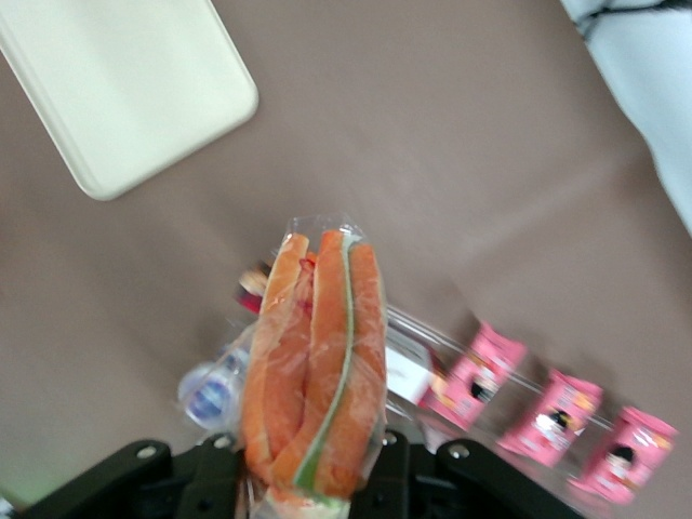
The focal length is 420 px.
depth from camera for the point at [613, 273]
Measure in inches.
Answer:
About 20.6 inches.
What's the depth of the point at [422, 38] in this frame (inches)?
Answer:
About 20.0 inches.
Say the depth of the point at [451, 467]. Measure in inches.
Answer:
About 3.9 inches.
The point at [26, 133] is how far from the point at [200, 238] (inches)?
Answer:
About 10.6 inches.
What is the depth value of the point at [200, 238] (inches)?
Answer:
About 21.5 inches.
Camera distance of the point at [568, 457] (inches)?
Answer:
About 21.5 inches.
Can you tell how far the point at [664, 244] is from the camera (inches)?
Answer:
About 20.3 inches.
